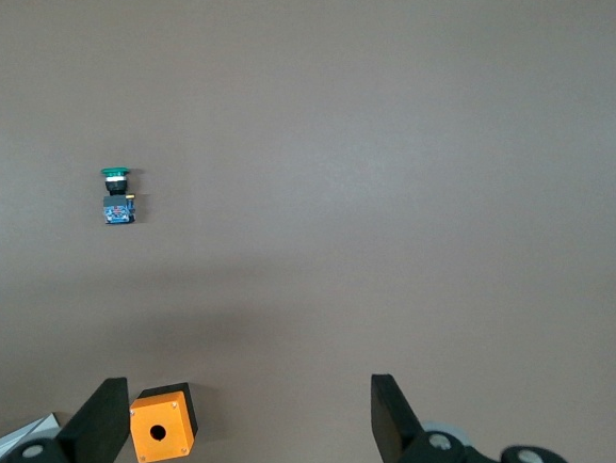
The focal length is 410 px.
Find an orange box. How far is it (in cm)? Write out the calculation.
Pixel: (162, 413)
Opposite edges: (156, 388), (169, 458)
Apparent span = √((169 − 156)² + (458 − 388)²) = 71 px
Actual span ≈ 9.5 cm
Distance = focal length × actual span / apparent span = 410 × 9.5 / 71 = 54.9 cm
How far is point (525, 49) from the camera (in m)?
0.581
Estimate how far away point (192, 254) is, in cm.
60.7
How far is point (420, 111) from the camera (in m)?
0.589
